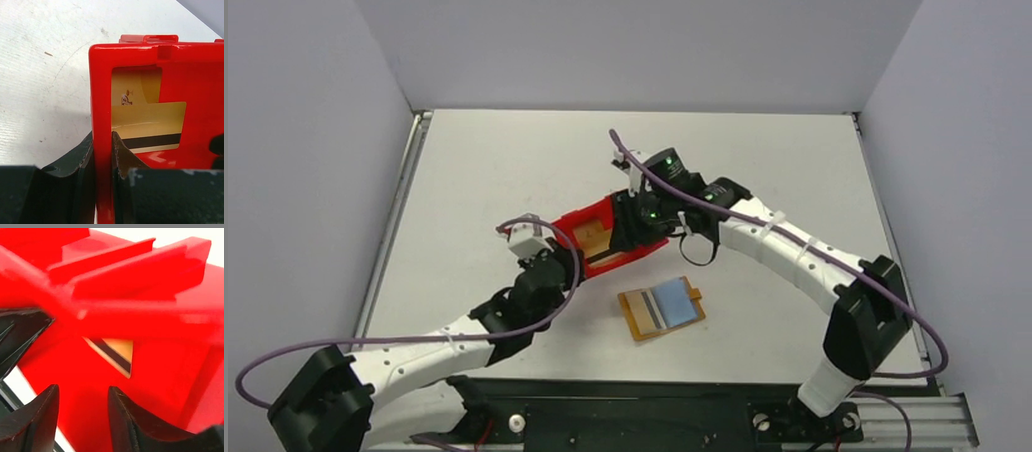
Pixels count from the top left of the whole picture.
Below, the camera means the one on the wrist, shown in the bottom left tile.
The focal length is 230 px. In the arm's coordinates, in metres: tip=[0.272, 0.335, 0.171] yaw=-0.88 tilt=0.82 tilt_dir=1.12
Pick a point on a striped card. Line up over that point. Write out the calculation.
Striped card: pixel (115, 351)
Going straight down, the gripper lands at: (101, 380)
Gap right in the image ≈ 0.008 m
Gap up in the image ≈ 0.023 m
Image right, in the arm's axes = (cos(yaw), sin(yaw)) = (cos(-0.88), sin(-0.88)) = (0.637, -0.771)
Image up, in the arm's axes = (-sin(yaw), cos(yaw)) = (0.771, 0.637)
Move = gap right × image right + gap up × image up = 0.008 × (0.637, -0.771) + 0.023 × (0.771, 0.637) = (0.023, 0.008) m
Goal = tip + move = (0.272, 0.335) + (0.023, 0.008) = (0.295, 0.343) m
Distance to move = √(0.023² + 0.008²) = 0.024 m
Lined up before the move (within 0.02 m)? 0.024 ≥ 0.02, so no
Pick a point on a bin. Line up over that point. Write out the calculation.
Bin: pixel (134, 278)
Going straight down, the gripper lands at: (101, 380)
Gap right in the image ≈ 0.041 m
Gap up in the image ≈ 0.061 m
Image right, in the arm's axes = (cos(yaw), sin(yaw)) = (cos(-0.88), sin(-0.88)) = (0.637, -0.771)
Image up, in the arm's axes = (-sin(yaw), cos(yaw)) = (0.771, 0.637)
Move = gap right × image right + gap up × image up = 0.041 × (0.637, -0.771) + 0.061 × (0.771, 0.637) = (0.073, 0.007) m
Goal = tip + move = (0.272, 0.335) + (0.073, 0.007) = (0.345, 0.342) m
Distance to move = √(0.073² + 0.007²) = 0.073 m
Lined up before the move (within 0.02 m)? 0.073 ≥ 0.02, so no
